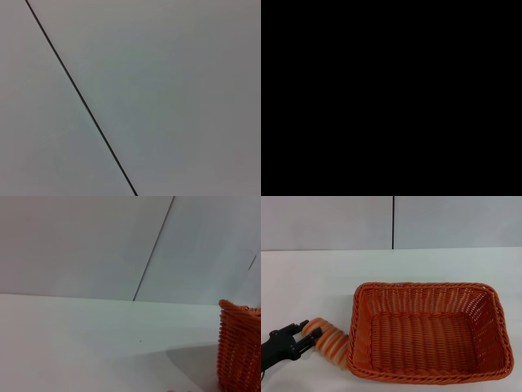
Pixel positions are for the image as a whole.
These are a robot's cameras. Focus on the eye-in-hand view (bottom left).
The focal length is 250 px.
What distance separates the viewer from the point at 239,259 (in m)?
0.686

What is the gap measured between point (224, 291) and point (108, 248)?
0.426m

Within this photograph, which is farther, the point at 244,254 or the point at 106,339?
the point at 244,254

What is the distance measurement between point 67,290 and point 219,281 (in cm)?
43.3

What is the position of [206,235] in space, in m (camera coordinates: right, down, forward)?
(0.179, -0.137, 0.573)

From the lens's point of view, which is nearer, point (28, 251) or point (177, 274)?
point (28, 251)

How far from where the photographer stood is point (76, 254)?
0.438 metres

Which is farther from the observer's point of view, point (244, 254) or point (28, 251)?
point (244, 254)

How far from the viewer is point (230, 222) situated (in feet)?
1.938

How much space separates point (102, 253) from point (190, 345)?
0.781 feet

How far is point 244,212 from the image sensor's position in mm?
597

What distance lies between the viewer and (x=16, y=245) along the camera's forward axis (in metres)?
0.383

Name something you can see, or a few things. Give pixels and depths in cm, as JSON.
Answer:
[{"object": "basket", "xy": [240, 347], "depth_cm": 29.2}]

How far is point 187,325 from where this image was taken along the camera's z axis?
55.2 cm

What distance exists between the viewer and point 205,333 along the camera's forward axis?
1.790ft

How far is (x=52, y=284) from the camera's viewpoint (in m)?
0.448

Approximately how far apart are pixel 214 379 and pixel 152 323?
6.23 inches

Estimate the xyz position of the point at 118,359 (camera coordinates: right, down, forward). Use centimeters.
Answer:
(-1.3, 9.1, 35.1)
